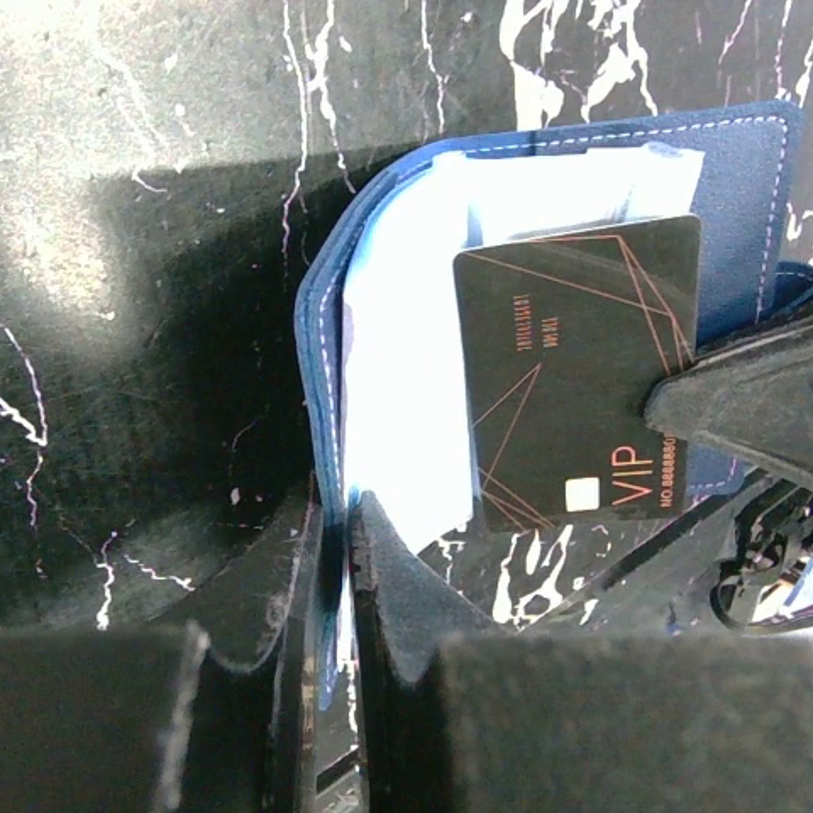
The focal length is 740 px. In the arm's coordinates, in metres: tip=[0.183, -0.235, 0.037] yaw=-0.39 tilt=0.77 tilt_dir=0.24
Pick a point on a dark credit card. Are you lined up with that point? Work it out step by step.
Dark credit card: pixel (576, 300)
Where the gripper would land if it went straight down: (268, 453)
Offset right in the picture ~ 0.068 m
Offset up in the picture ~ 0.030 m
Picture right, in the arm's axes = (cos(yaw), sin(yaw)) = (cos(-0.39), sin(-0.39)) = (0.925, -0.380)
Picture up, in the arm's axes = (-sin(yaw), cos(yaw)) = (0.380, 0.925)
Move = offset right * picture right + offset up * picture up = 0.068 * (0.925, -0.380) + 0.030 * (0.380, 0.925) = (0.074, 0.002) m
Goal = tip + move = (0.183, -0.235) + (0.074, 0.002) = (0.257, -0.233) m
Length of the move = sqrt(0.074**2 + 0.002**2) = 0.074 m
Lined up (within 0.02 m)? 0.074 >= 0.02, so no
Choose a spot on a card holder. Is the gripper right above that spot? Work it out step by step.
Card holder: pixel (746, 136)
Where the gripper would land if it went straight down: (268, 453)
Offset right in the picture ~ 0.102 m
Offset up in the picture ~ 0.066 m
Picture right, in the arm's axes = (cos(yaw), sin(yaw)) = (cos(-0.39), sin(-0.39)) = (0.925, -0.380)
Picture up, in the arm's axes = (-sin(yaw), cos(yaw)) = (0.380, 0.925)
Move = offset right * picture right + offset up * picture up = 0.102 * (0.925, -0.380) + 0.066 * (0.380, 0.925) = (0.119, 0.022) m
Goal = tip + move = (0.183, -0.235) + (0.119, 0.022) = (0.302, -0.213) m
Length of the move = sqrt(0.119**2 + 0.022**2) = 0.121 m
Lined up (within 0.02 m)? 0.121 >= 0.02, so no
